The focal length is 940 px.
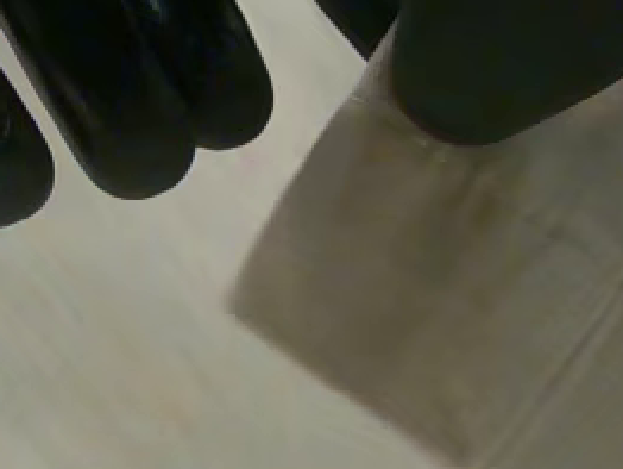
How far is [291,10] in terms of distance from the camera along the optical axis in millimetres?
769

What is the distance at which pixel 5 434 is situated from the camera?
2.284ft

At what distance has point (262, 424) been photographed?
0.656m

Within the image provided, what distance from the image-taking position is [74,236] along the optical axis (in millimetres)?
748

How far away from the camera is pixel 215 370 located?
0.679m

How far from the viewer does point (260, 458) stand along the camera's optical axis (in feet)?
2.122

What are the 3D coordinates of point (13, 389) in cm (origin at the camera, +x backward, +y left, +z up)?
(-70.8, 23.1, -11.9)

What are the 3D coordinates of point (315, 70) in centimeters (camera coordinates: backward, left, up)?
(-74.2, -0.2, 13.1)

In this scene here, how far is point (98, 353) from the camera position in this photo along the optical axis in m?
0.704

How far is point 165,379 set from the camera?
68.4 cm

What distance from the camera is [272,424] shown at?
0.655 metres
